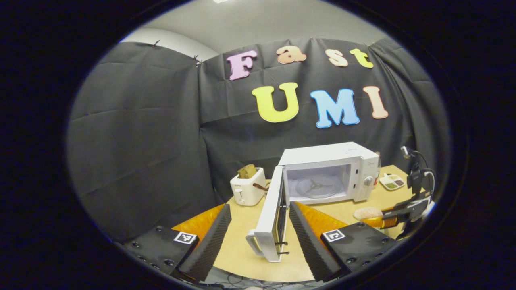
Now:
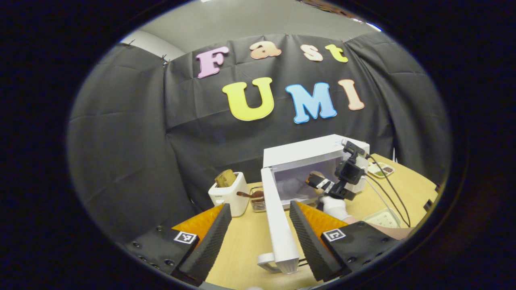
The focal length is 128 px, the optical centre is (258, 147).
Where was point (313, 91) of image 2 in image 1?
[337, 97]
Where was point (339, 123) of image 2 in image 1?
[361, 130]
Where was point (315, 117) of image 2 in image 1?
[337, 123]
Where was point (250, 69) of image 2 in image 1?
[277, 74]
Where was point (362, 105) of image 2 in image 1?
[386, 114]
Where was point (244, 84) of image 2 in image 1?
[271, 88]
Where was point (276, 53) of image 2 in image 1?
[302, 58]
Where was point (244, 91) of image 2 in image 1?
[271, 94]
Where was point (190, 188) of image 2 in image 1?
[216, 177]
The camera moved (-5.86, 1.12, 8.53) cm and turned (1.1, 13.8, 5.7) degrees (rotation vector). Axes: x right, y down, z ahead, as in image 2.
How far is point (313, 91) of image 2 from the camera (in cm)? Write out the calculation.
In image 1: (337, 97)
Lens distortion: too large to triangulate
Depth ≈ 83.2 cm
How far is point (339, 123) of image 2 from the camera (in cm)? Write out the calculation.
In image 1: (361, 130)
Lens distortion: too large to triangulate
Depth ≈ 85.6 cm
